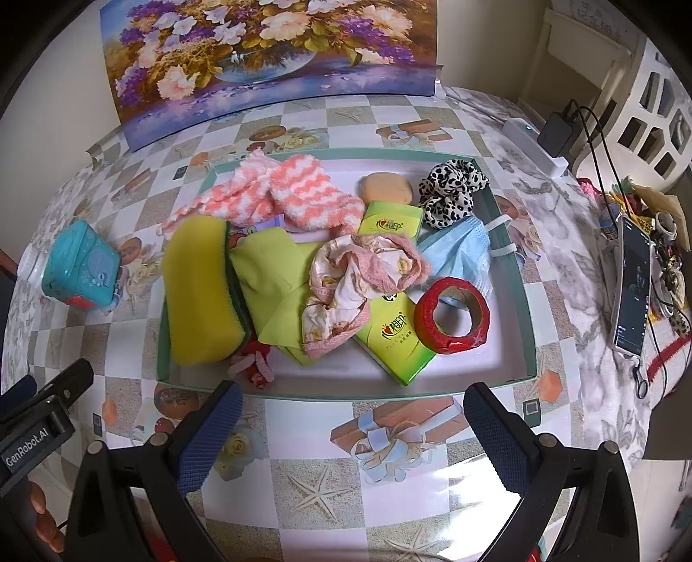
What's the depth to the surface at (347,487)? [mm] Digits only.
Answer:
162
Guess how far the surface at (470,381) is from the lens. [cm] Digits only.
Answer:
18.7
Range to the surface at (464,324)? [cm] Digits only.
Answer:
20.2
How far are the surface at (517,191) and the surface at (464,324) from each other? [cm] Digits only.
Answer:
20.1
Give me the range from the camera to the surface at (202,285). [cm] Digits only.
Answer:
14.6
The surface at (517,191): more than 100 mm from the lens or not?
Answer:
yes
